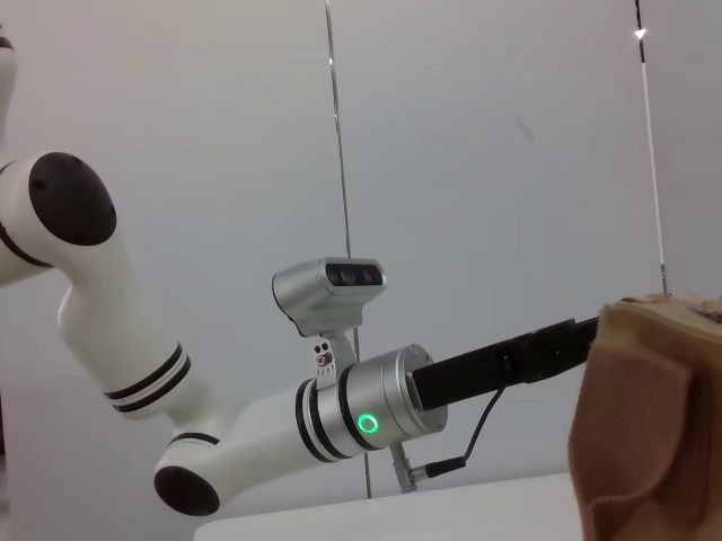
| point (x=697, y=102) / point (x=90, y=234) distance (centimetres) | 70.0 |
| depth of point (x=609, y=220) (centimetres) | 88.2 |
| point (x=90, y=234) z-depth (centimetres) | 47.2 |
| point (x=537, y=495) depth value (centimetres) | 83.7 |
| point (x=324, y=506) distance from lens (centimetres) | 84.8 |
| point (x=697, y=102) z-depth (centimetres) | 82.0 |
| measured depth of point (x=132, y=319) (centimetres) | 50.5 |
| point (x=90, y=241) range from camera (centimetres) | 47.3 |
